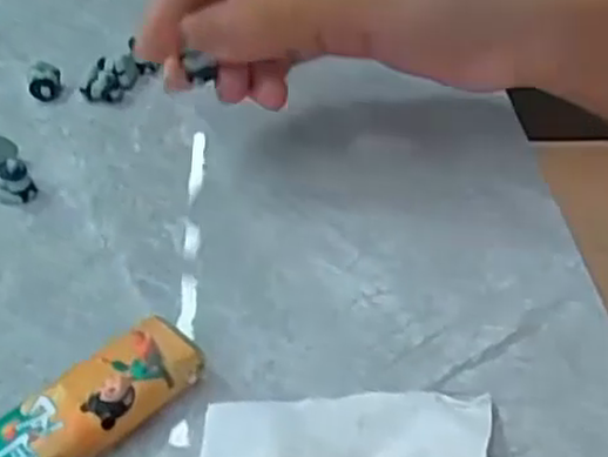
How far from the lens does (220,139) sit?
0.29 meters

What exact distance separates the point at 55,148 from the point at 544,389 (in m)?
0.18

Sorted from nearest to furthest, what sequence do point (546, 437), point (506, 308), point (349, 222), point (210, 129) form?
point (546, 437), point (506, 308), point (349, 222), point (210, 129)

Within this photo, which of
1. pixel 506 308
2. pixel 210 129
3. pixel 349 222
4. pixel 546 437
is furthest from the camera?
pixel 210 129

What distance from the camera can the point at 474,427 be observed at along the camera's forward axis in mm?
198

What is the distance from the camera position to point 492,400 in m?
0.21

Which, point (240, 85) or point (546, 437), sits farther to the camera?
point (240, 85)

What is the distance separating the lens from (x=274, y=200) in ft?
0.88

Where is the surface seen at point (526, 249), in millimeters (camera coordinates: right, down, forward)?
(65, 6, 247)

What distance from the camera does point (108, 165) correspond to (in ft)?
0.93

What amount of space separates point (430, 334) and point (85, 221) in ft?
0.37

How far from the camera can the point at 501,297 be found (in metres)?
0.23

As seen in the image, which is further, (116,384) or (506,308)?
(506,308)

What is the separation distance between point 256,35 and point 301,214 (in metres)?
0.06

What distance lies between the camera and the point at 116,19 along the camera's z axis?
0.35 m

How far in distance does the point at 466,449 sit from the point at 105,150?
16.2 centimetres

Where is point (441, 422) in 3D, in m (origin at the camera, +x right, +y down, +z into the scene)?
(0.033, 0.046, 0.201)

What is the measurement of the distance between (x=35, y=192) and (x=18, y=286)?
3.9 centimetres

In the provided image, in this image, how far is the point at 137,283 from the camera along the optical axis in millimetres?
241

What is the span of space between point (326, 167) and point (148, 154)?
6.1 centimetres

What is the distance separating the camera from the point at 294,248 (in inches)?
9.95

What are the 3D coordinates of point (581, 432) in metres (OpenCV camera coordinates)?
(0.066, 0.048, 0.201)

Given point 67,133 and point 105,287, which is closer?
point 105,287
